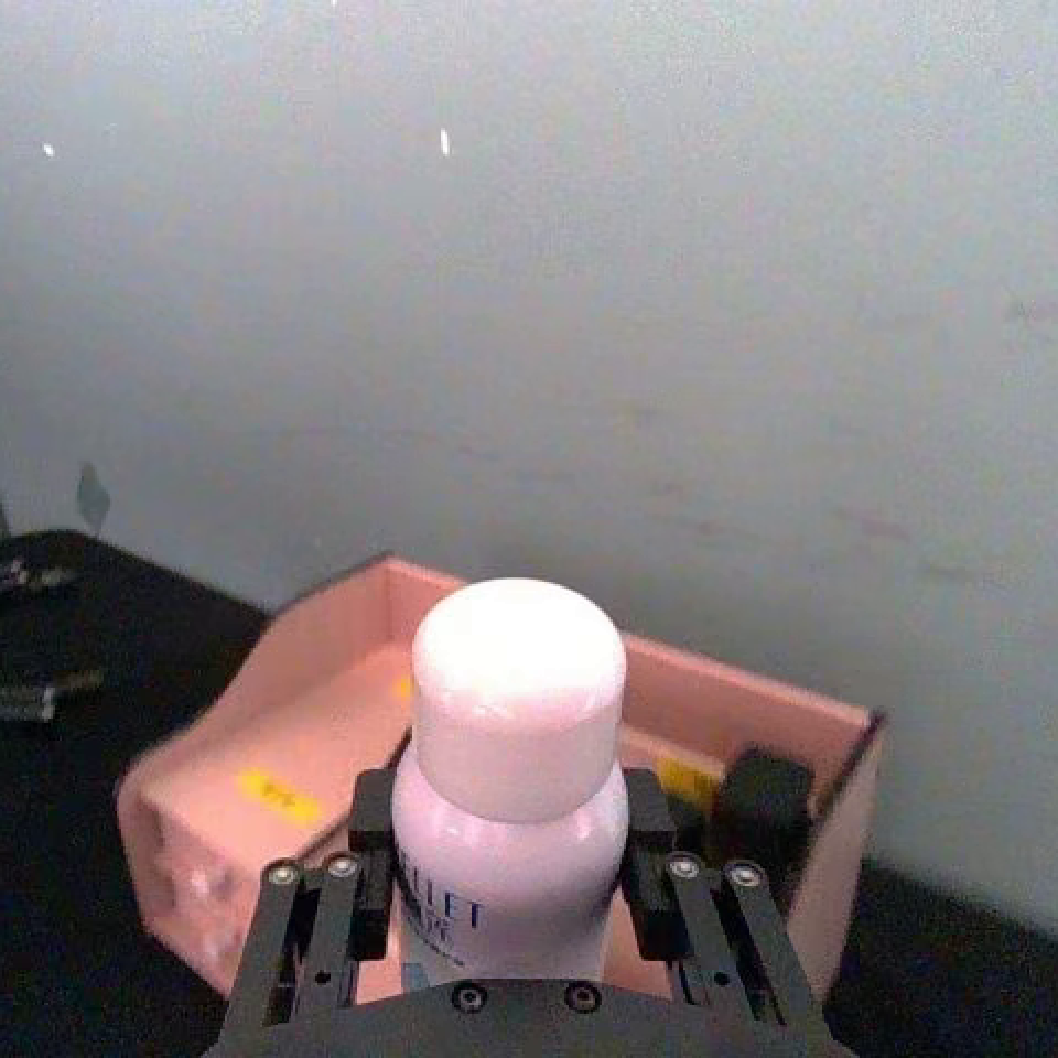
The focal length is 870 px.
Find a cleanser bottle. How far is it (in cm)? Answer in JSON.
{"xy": [508, 792], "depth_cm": 12.8}
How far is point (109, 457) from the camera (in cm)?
84.3
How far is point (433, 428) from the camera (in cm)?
56.9
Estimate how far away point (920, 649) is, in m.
0.420
